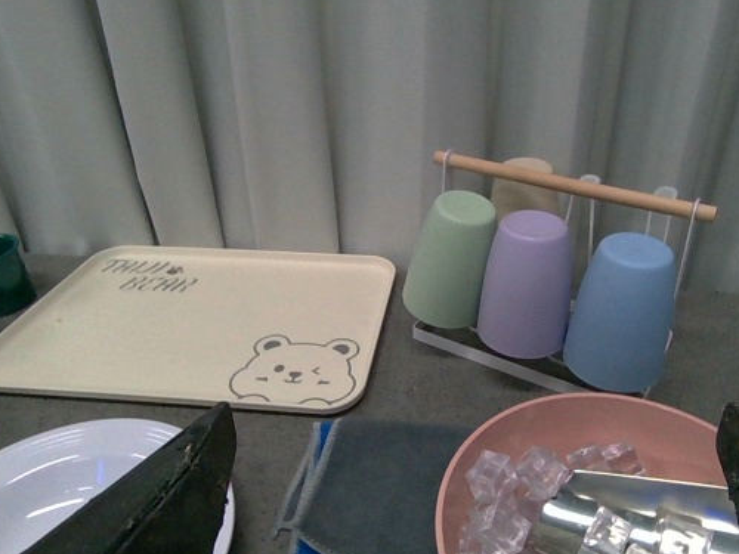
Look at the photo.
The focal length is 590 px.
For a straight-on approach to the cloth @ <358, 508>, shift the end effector 49 mm to the left and 269 mm down.
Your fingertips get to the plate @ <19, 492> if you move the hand 287 mm to the left, 261 mm down and 205 mm forward.
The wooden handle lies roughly 450 mm from the fingertips.
